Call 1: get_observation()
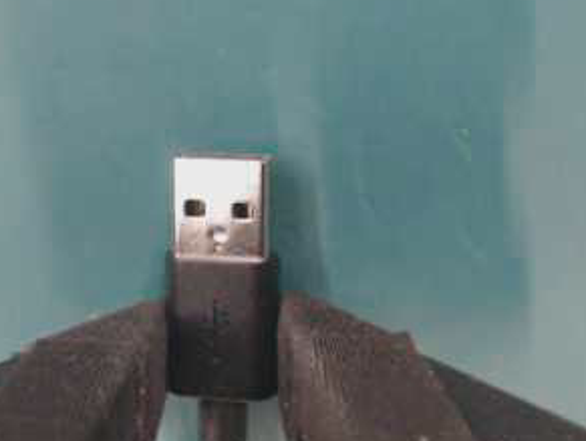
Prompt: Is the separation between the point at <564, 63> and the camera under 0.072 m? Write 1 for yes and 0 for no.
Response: 0

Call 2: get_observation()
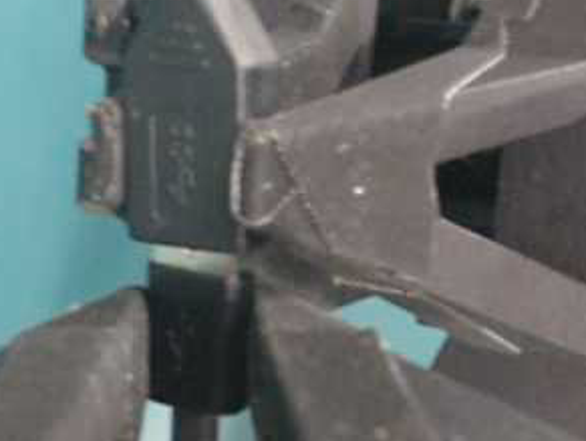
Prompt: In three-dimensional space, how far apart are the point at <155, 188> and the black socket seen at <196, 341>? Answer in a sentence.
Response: In the real scene, the point at <155, 188> and the black socket seen at <196, 341> are separated by 0.026 m, point to point.

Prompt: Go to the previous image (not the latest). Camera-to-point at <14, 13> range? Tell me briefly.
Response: The point at <14, 13> sits 0.159 m from the camera.

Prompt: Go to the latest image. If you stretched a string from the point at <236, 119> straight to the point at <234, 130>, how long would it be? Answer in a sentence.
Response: The straight-line distance between the point at <236, 119> and the point at <234, 130> is 0.001 m.

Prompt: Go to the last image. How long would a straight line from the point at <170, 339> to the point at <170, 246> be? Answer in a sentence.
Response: The distance from the point at <170, 339> to the point at <170, 246> is 0.012 m.

